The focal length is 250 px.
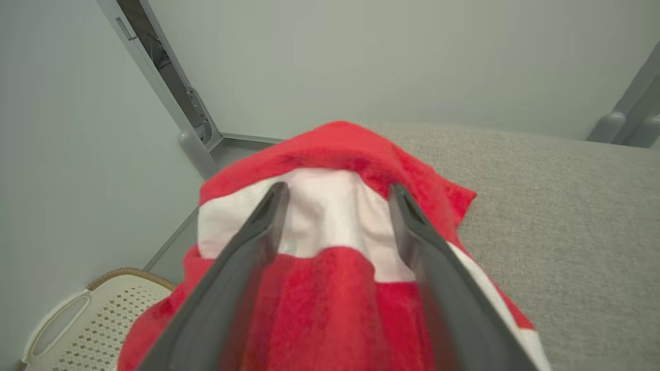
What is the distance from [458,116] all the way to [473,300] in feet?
1.781

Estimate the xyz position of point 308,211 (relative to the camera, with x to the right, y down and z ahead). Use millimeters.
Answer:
(-8, 13, 102)

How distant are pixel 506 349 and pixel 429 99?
0.538m

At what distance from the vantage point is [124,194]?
1.432 ft

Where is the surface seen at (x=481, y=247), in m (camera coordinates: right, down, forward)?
(0.100, 0.046, 0.164)

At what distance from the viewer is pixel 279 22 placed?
51.2cm

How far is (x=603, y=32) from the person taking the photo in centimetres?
35.1

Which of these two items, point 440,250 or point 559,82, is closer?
point 440,250

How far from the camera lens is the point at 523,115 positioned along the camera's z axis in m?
0.477

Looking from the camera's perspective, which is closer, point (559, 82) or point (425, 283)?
point (425, 283)

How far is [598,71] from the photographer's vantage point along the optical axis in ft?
1.270

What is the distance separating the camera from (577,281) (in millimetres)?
140

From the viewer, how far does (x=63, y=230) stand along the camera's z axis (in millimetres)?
366

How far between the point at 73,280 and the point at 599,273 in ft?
2.109

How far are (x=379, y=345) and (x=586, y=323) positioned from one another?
137 millimetres

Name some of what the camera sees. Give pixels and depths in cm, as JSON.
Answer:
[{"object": "white perforated basket", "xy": [102, 319], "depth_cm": 43.2}]

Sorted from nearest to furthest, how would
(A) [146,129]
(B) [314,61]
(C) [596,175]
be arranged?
(C) [596,175]
(A) [146,129]
(B) [314,61]

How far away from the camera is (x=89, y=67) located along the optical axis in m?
0.355
